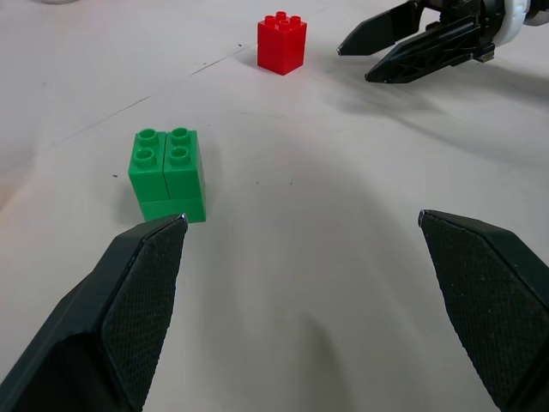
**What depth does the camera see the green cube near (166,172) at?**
Around 15.6 cm

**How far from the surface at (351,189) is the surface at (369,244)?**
Around 4.2 cm

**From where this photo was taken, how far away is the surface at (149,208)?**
Around 17.0 cm

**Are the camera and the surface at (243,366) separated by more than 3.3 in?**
Yes

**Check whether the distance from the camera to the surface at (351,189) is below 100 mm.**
No

